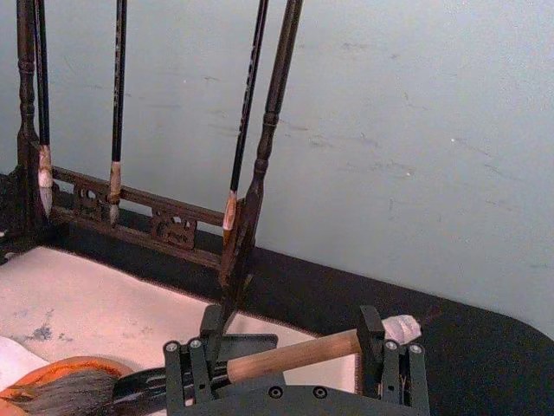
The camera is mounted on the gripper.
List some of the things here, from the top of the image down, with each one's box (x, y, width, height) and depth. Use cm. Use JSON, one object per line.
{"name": "dark wooden brush stand", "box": [0, 0, 302, 314], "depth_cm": 35.6}
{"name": "white felt mat", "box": [0, 248, 355, 144], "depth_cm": 32.0}

